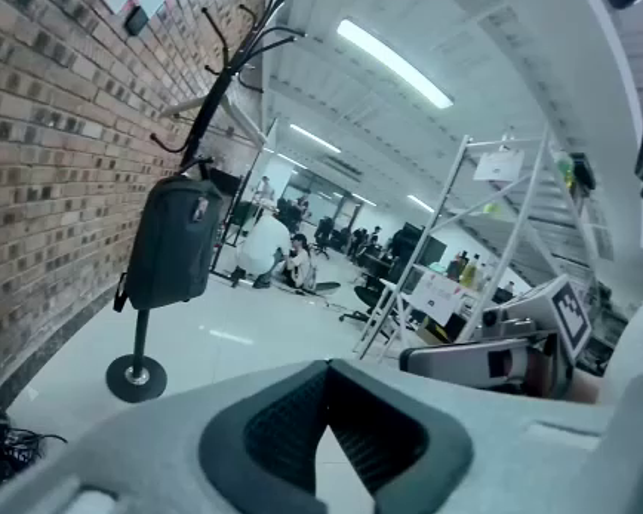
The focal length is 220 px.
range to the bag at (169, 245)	0.60 meters
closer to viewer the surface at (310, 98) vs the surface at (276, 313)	the surface at (276, 313)
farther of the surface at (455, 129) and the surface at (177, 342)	the surface at (455, 129)
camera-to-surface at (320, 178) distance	4.24 meters
